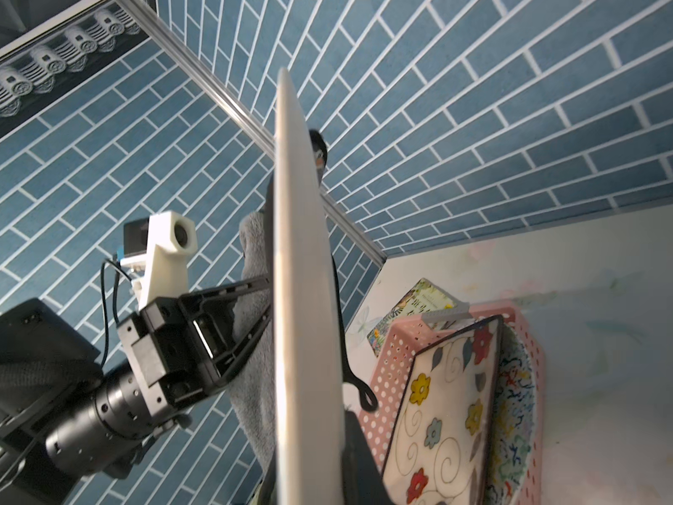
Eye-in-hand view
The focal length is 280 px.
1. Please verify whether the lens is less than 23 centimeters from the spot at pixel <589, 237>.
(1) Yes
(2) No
(2)
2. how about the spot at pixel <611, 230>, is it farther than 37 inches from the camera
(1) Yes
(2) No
(2)
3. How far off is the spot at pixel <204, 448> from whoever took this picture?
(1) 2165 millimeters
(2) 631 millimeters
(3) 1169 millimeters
(2)
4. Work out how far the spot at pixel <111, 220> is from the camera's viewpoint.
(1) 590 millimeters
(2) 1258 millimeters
(1)
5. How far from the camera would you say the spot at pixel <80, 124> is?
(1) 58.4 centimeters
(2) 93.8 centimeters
(1)
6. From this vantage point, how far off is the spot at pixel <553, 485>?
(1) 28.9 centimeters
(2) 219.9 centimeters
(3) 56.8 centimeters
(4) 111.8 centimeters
(1)
